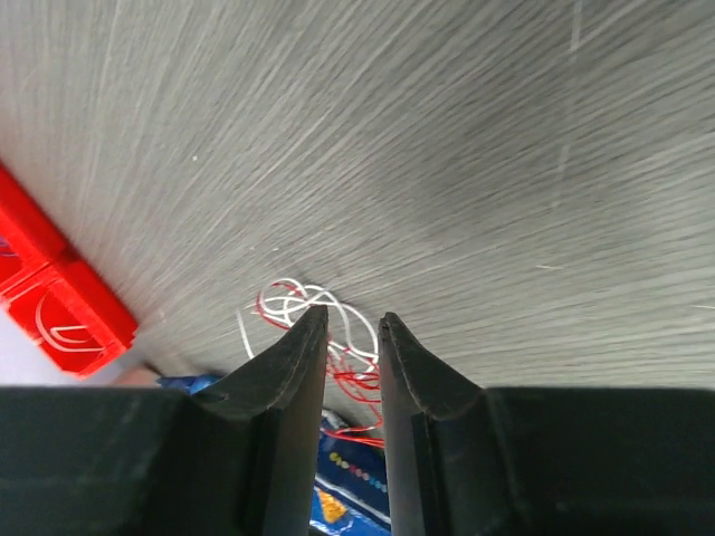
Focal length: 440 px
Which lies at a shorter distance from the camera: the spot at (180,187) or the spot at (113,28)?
the spot at (113,28)
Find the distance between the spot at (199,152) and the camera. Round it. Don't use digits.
twenty-two centimetres
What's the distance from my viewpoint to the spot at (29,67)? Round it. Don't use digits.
twenty-eight centimetres
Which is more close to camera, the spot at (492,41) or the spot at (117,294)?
the spot at (492,41)
